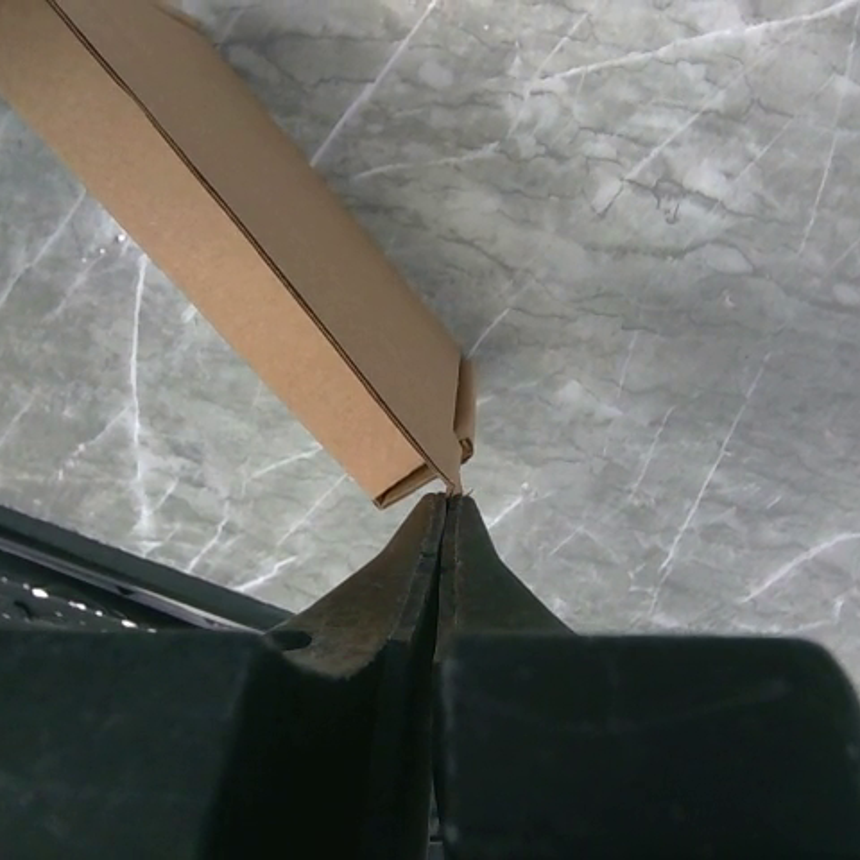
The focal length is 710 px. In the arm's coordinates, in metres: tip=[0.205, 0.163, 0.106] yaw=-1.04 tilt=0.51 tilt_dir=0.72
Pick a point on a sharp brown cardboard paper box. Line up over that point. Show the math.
Sharp brown cardboard paper box: pixel (119, 81)
Spot straight below the gripper: (461, 463)
Offset right in the image ~ -0.064 m
Offset up in the image ~ 0.084 m
Image right, in the arm's axes = (cos(yaw), sin(yaw)) = (cos(-1.04), sin(-1.04)) = (0.506, -0.862)
Image up, in the arm's axes = (-sin(yaw), cos(yaw)) = (0.862, 0.506)
Move = offset right * image right + offset up * image up = -0.064 * (0.506, -0.862) + 0.084 * (0.862, 0.506) = (0.040, 0.098) m
Target = tip + move = (0.205, 0.163) + (0.040, 0.098) = (0.245, 0.261) m
Distance to move = sqrt(0.040**2 + 0.098**2) = 0.106 m
Lined up before moving (within 0.02 m)? 0.106 >= 0.02, so no
